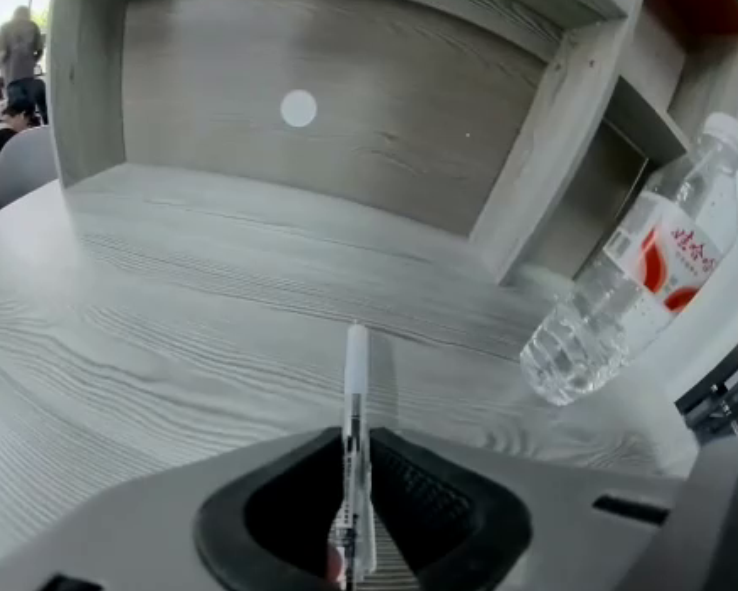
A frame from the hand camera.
Question: I'm trying to figure out if pixel 374,328 or the slim white pen near 355,372 is closer to the camera. Which? Reply in plain English.
Answer: The slim white pen near 355,372 sits closer.

Question: Camera distance of pixel 463,276 in cm? Reply in plain English.
Answer: Around 28.8 centimetres.

Question: Range to pixel 569,247 in cm? Reply in plain English.
Answer: I'd estimate 40.6 centimetres.

Question: So how far away from us is pixel 387,162 in this picture in cm? Reply in plain English.
Answer: Close to 34.5 centimetres.

